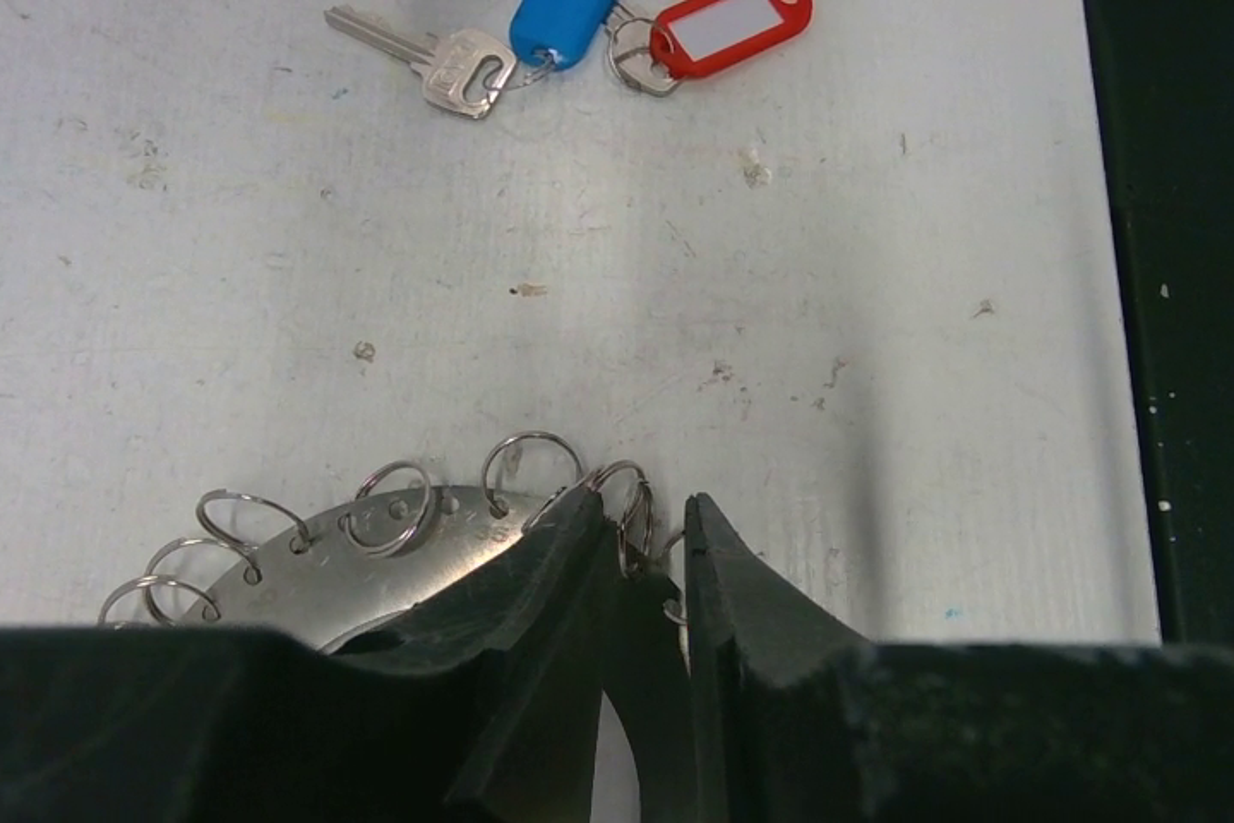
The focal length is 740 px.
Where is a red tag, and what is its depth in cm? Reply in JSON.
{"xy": [734, 38], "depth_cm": 20.1}
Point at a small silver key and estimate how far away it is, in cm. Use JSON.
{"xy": [446, 60], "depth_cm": 19.7}
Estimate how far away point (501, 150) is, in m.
0.193
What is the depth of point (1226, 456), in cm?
18.6
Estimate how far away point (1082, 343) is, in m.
0.191
